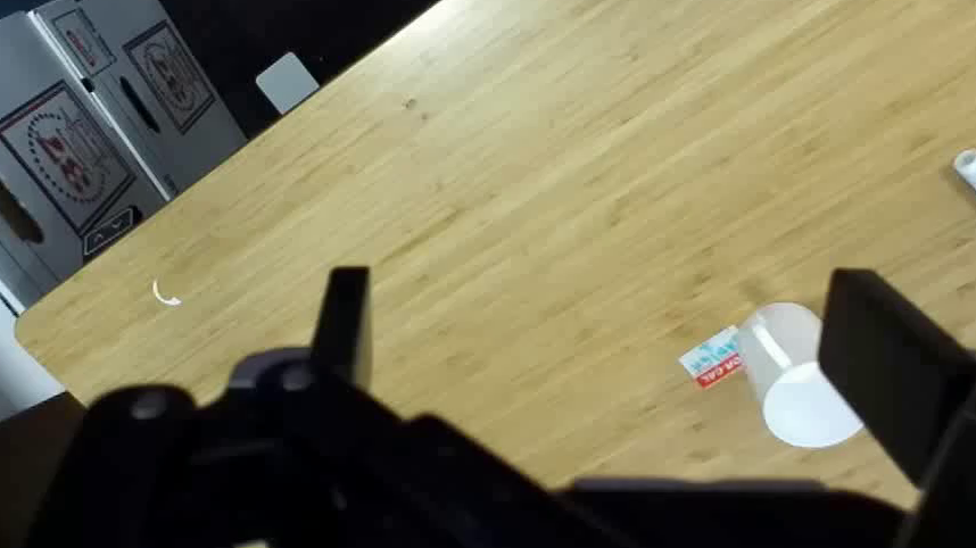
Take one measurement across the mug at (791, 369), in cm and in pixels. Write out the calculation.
Physical size: about 10.8 cm
Opposite edges: (764, 304), (824, 448)
Size in pixels = sqrt((824 - 764)^2 + (448 - 304)^2) = 156 px
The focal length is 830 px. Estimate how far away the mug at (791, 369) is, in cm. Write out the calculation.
Distance from the camera = focal length * physical size / size in pixels = 830 * 10.8 / 156 = 57.5 cm
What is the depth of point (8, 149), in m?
0.860
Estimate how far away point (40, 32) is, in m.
1.023
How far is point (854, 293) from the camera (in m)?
0.149
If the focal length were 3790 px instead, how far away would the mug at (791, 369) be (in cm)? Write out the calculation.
Distance from the camera = focal length * physical size / size in pixels = 3790 * 10.8 / 156 = 262.4 cm
